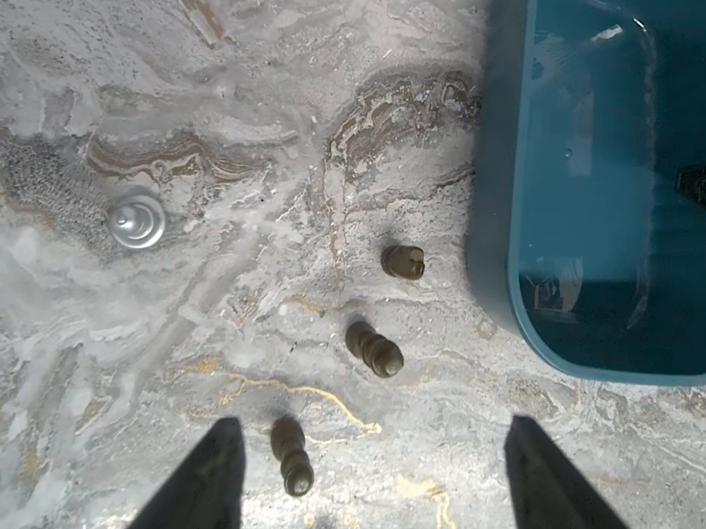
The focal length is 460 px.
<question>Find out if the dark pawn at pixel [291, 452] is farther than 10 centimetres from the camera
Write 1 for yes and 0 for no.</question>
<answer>1</answer>
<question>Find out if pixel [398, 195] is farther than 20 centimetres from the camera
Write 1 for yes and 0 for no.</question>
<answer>1</answer>
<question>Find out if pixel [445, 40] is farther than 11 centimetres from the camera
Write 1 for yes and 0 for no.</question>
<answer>1</answer>
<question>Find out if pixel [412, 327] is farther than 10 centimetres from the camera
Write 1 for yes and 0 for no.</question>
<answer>1</answer>
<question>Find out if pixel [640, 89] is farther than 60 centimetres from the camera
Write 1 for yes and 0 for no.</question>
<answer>0</answer>
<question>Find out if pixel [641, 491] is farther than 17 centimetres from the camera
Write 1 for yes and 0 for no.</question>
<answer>1</answer>
